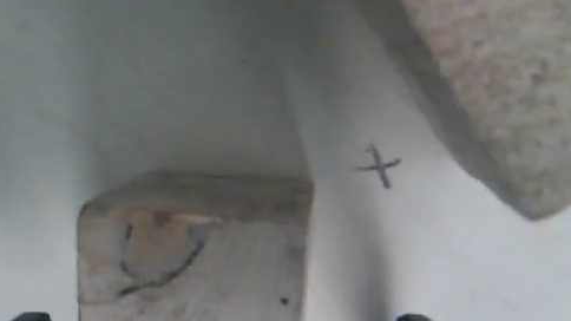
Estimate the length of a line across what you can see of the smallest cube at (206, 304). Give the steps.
Actual span ~ 3.9 cm
Endpoints: (78, 294), (300, 313)
Span in pixels = sqrt((300 - 78)**2 + (313 - 294)**2) = 223 px
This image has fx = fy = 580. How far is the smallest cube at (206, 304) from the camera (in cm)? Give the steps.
Distance from the camera = focal length * actual span / span in pixels = 580 * 3.9 / 223 = 10.1 cm
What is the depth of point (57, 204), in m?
0.14
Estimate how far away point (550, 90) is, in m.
0.07
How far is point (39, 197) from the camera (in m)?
0.14
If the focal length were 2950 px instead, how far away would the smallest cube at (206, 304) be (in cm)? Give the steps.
Distance from the camera = focal length * actual span / span in pixels = 2950 * 3.9 / 223 = 51.6 cm
